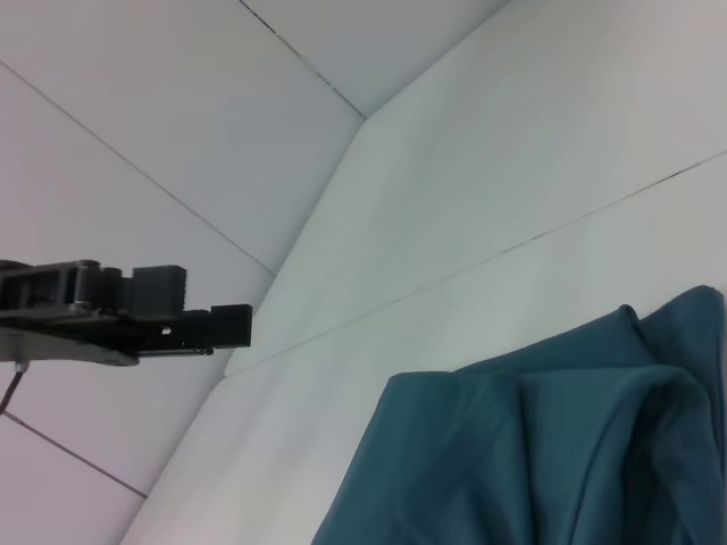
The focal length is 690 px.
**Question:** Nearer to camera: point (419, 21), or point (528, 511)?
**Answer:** point (528, 511)

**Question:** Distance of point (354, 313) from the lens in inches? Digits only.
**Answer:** 29.9

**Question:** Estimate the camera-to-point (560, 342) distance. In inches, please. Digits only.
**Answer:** 16.6

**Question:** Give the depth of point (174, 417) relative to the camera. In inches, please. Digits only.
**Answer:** 40.0

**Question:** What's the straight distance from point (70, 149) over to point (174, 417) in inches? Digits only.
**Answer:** 16.7

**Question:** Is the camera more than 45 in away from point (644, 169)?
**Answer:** No.

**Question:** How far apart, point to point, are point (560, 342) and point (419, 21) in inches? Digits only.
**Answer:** 34.0

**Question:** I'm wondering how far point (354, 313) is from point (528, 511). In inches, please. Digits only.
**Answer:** 16.8

